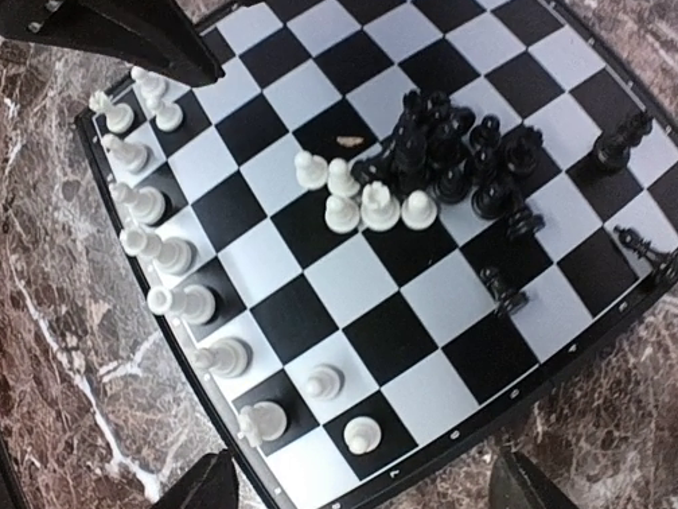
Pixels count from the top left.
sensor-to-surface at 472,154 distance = 201 millimeters
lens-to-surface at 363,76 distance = 224 millimeters
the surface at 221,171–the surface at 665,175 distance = 227 millimeters
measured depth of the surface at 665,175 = 189 millimeters
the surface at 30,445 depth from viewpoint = 240 millimeters
